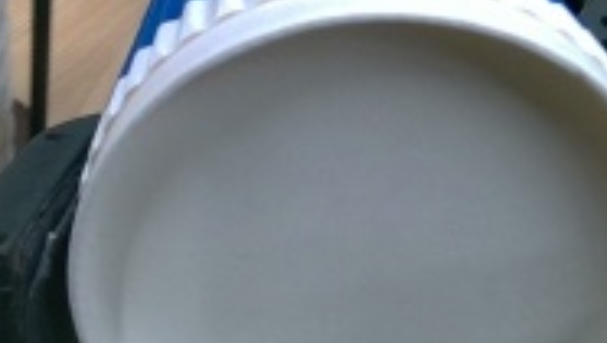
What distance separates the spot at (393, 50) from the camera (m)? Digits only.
0.062
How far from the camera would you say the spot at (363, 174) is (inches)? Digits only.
2.7
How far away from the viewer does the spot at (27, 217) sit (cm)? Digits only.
7.2
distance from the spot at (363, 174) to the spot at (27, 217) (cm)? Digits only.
3.5
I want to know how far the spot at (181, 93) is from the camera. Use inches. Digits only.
2.5
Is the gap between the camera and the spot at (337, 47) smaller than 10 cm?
yes
